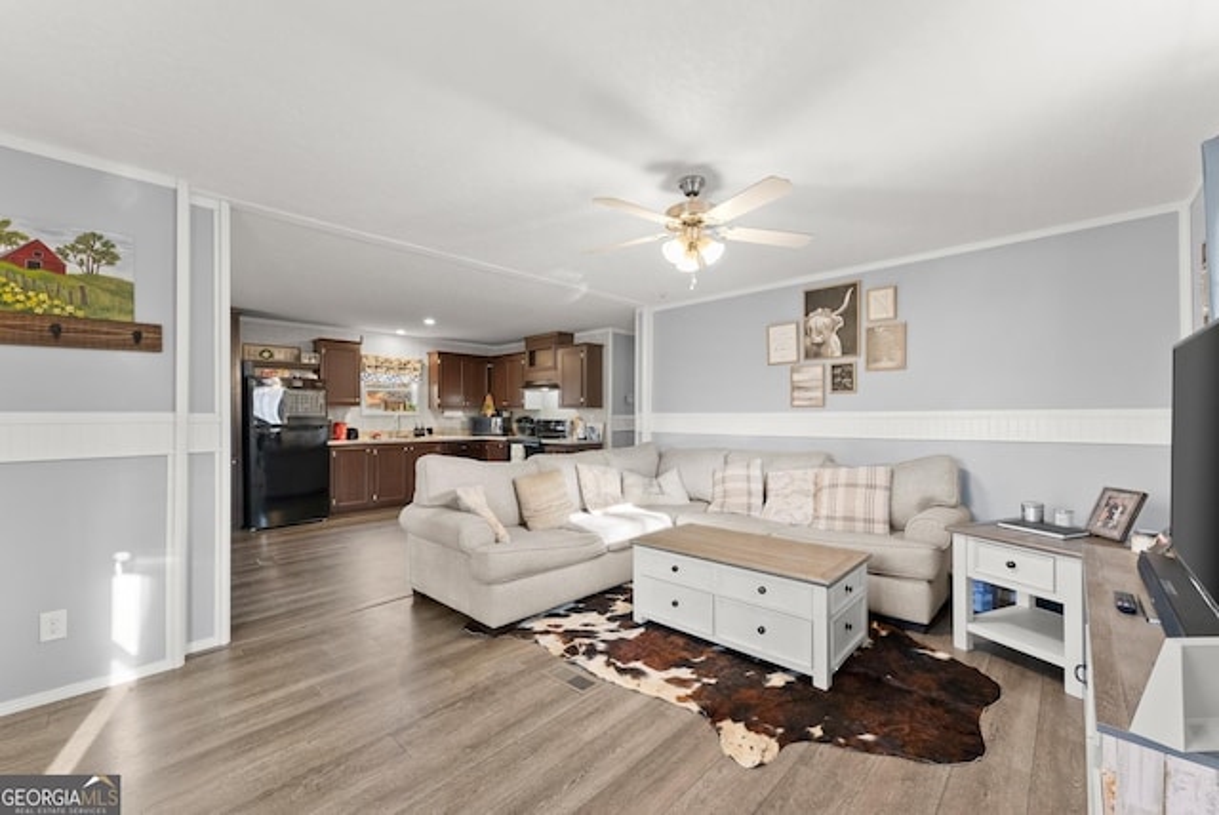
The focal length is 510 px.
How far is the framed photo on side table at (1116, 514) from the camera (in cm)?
257.0
